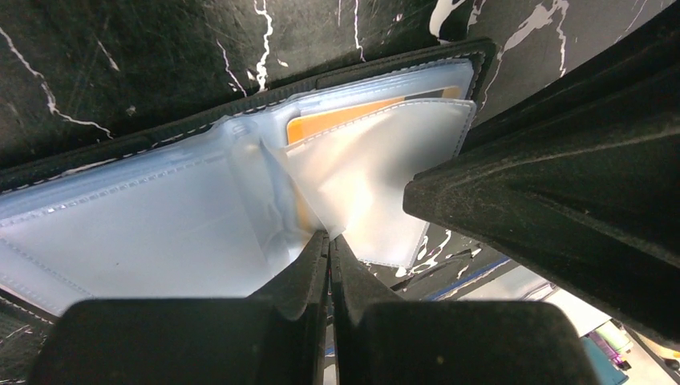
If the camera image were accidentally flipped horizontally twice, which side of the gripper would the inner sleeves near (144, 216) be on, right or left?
left
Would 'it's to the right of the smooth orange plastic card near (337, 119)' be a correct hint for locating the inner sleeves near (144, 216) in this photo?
no
